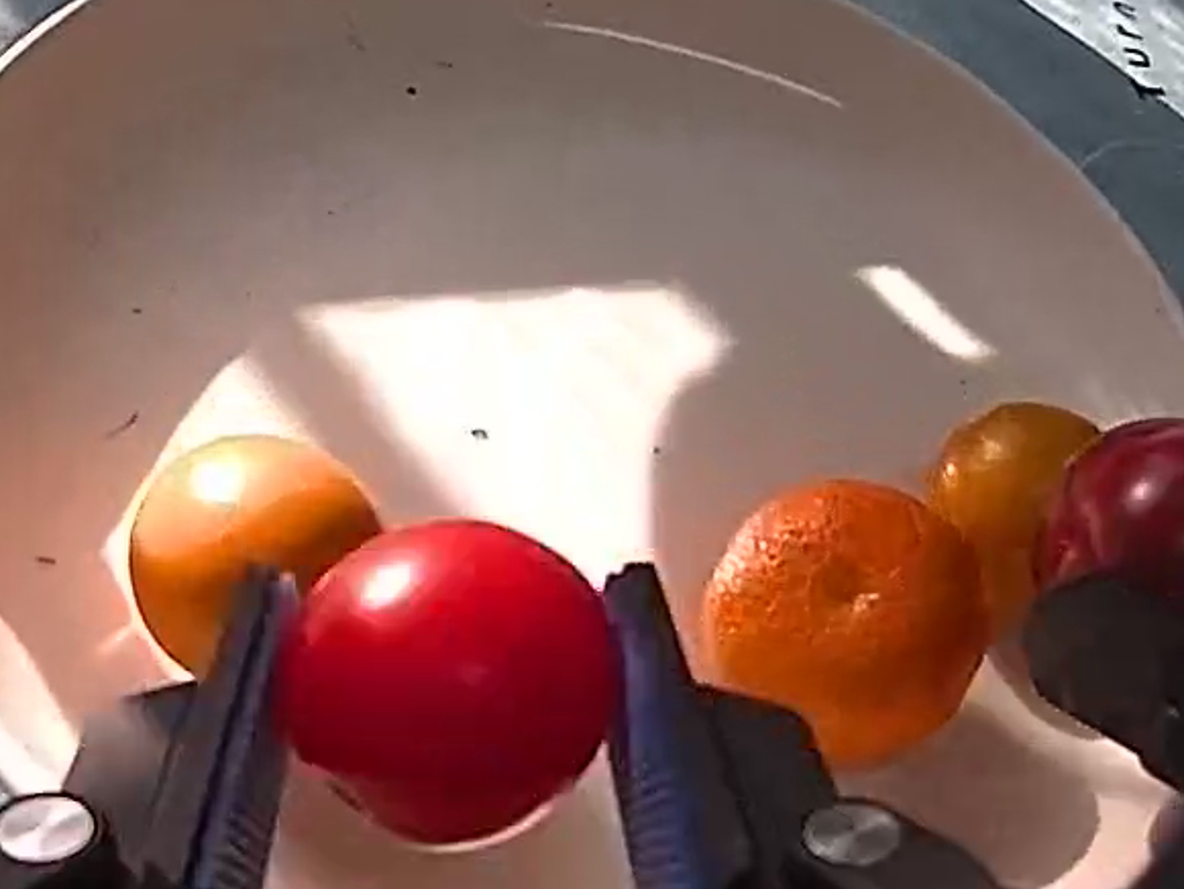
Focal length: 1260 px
Q1. What distance is the white plate from the camera at, in cm?
A1. I'd say 26.6 centimeters.

Q2. Check whether the glossy red fruit near (447, 671) measures more than 1 centimeter from side to side. Reply YES or NO.
A2. YES

Q3. Give the depth of the mandarin near (844, 606) relative to the camera. (Unit: cm)
A3. Roughly 17.2 centimeters from the viewpoint.

